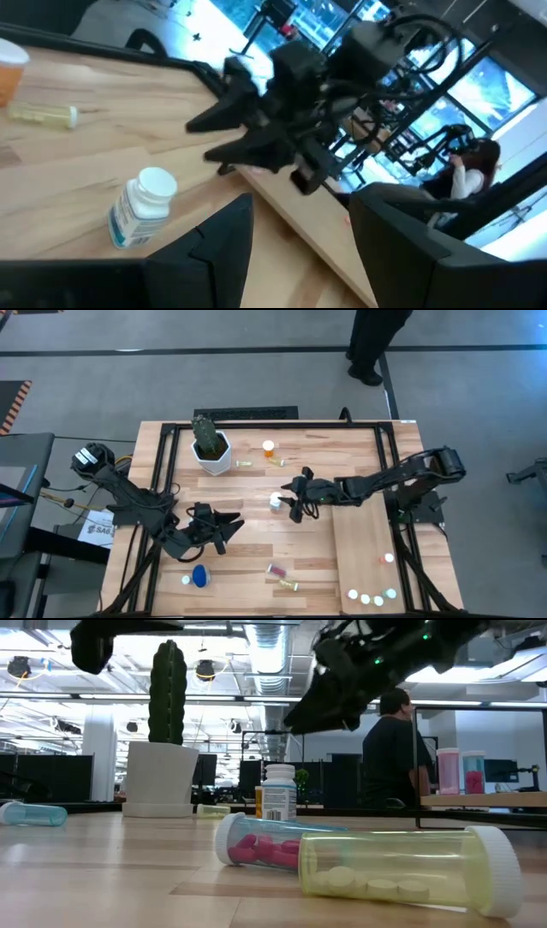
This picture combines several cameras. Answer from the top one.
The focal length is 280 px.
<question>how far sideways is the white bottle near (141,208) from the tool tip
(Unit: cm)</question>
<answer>left by 14.1</answer>
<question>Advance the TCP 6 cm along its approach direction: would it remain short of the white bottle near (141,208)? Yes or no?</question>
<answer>yes</answer>
